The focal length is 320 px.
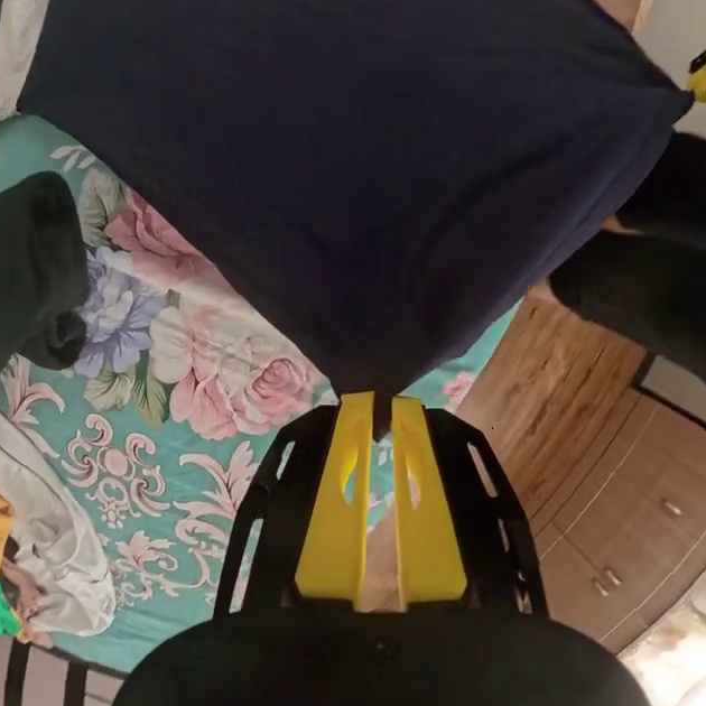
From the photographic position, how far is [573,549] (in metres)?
1.464

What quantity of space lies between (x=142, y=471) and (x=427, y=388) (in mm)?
357

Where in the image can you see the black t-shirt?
[352, 113]

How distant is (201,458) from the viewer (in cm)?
32.9

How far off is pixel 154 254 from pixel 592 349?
1839 mm

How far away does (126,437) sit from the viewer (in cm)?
30.6

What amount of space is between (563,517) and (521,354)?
1.349 metres

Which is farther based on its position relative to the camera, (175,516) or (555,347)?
(555,347)

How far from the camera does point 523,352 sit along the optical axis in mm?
1288

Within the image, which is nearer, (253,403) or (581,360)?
(253,403)

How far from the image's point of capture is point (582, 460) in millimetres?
1712

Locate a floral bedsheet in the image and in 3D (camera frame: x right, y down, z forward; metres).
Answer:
(182, 417), at (-0.186, 0.063, 0.310)

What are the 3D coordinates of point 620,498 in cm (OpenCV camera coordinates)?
(165.6, 84.7, 134.7)

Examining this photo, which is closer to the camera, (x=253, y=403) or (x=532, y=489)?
(x=253, y=403)

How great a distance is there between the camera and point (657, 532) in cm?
103.0

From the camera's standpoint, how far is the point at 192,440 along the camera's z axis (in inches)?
12.64

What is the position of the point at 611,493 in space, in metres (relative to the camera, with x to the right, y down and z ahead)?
(1.635, 0.841, 1.416)

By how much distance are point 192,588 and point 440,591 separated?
567 millimetres

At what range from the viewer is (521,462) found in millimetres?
1568
